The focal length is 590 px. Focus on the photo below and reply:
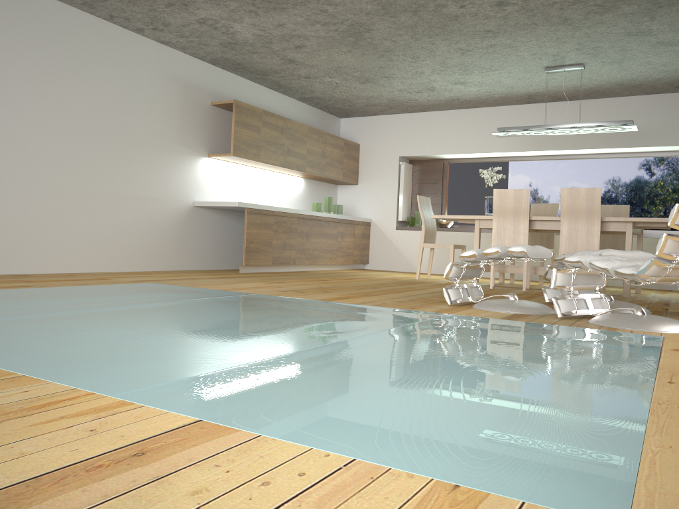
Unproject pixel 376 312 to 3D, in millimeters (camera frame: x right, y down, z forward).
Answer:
(213, 438, 3403)

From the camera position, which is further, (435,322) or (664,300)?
(664,300)

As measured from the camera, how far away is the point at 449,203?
30.0 feet

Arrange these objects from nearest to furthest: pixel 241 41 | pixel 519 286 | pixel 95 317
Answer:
pixel 95 317
pixel 241 41
pixel 519 286

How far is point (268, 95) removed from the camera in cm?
799

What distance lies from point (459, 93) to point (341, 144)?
2022mm

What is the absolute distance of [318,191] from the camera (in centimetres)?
917

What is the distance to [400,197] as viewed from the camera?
913 cm

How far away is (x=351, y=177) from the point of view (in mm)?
9271

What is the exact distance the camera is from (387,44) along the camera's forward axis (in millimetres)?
6006

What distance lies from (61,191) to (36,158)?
37 centimetres

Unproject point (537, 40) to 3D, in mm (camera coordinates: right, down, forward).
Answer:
(1920, -1910, 5702)

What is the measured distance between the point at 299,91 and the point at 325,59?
59.2 inches

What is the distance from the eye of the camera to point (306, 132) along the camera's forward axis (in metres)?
8.13

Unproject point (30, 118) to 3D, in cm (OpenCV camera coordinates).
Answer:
(-267, -102, 508)

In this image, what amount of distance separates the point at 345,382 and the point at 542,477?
71 cm

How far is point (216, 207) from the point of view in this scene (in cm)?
697

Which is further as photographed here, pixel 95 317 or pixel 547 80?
pixel 547 80

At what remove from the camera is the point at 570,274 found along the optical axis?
354 cm

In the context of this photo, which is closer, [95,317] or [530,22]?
[95,317]

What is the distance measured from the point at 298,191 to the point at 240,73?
2036mm

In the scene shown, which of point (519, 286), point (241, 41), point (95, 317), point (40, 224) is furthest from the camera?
point (519, 286)

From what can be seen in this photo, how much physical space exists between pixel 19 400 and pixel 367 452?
2.67 feet
